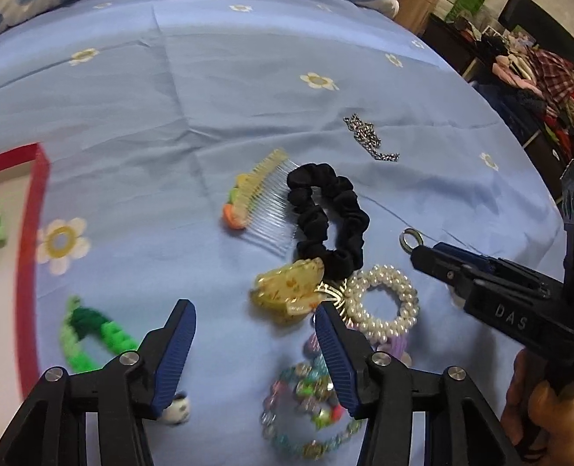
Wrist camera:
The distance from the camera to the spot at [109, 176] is 17.4 cm.
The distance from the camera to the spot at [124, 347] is 11.4 cm.
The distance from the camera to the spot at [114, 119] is 20.1 cm.
